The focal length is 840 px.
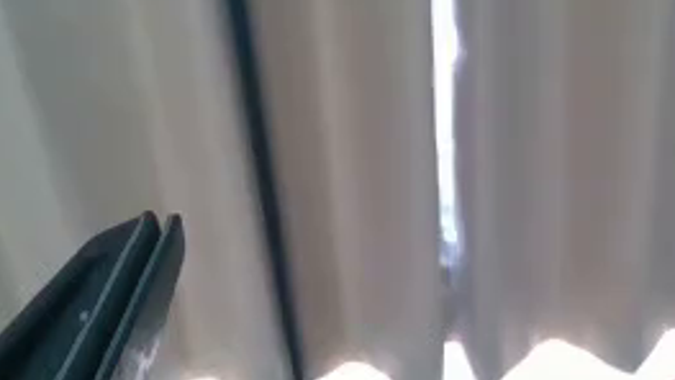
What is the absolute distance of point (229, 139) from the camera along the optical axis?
87.2 centimetres

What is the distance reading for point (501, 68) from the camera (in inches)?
32.99

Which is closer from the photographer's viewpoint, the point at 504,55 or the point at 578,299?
the point at 504,55

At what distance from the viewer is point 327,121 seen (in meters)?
0.908

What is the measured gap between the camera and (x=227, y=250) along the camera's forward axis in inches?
37.46

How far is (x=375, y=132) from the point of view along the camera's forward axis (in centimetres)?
88.5

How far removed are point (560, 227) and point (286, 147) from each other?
0.325m

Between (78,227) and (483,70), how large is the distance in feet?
1.501

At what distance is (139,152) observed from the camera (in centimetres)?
91.8

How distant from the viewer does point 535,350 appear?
41.47 inches

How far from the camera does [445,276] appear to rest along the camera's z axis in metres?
0.968

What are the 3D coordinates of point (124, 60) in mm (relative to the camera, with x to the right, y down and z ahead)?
(-207, -125, 861)

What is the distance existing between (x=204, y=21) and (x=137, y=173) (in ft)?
0.671

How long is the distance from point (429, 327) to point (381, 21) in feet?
1.229

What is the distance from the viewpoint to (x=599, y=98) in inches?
33.78

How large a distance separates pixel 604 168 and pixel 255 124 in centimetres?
42.2

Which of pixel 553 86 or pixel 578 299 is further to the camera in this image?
pixel 578 299

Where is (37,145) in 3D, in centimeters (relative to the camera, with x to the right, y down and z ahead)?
(-29.5, -4.2, 87.1)

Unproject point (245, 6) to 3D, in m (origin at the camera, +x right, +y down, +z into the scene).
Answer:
(-0.064, -0.128, 0.617)

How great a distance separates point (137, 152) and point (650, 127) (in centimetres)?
53.7
